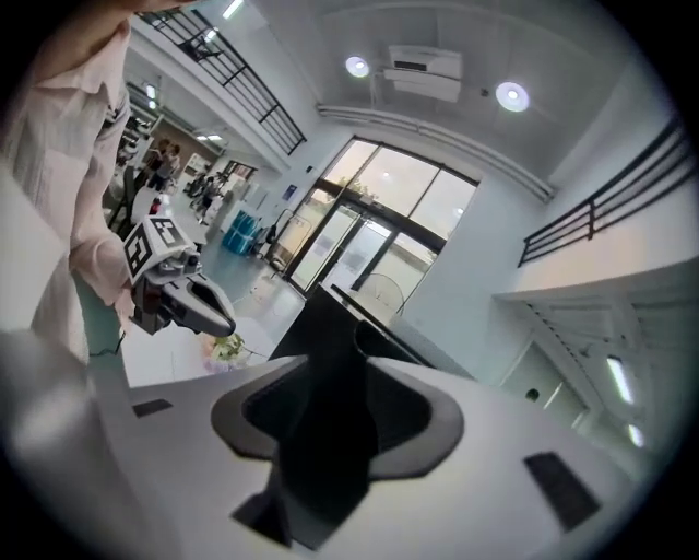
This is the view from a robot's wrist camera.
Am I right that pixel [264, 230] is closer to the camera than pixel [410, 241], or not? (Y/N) N
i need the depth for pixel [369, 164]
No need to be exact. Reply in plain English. The camera's distance to pixel [369, 164] comes out to 12 ft.
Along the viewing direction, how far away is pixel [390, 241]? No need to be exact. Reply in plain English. The camera sees pixel [390, 241] at a depth of 11 ft.
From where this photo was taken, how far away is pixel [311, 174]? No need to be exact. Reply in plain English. The distance between the lens and pixel [311, 174] is 12 ft.
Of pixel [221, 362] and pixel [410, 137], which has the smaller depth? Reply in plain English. Between pixel [221, 362] and pixel [410, 137], the one that comes first in depth is pixel [221, 362].
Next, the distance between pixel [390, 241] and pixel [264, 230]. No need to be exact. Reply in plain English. Straight-line distance, pixel [390, 241] to pixel [264, 230]: 9 ft.
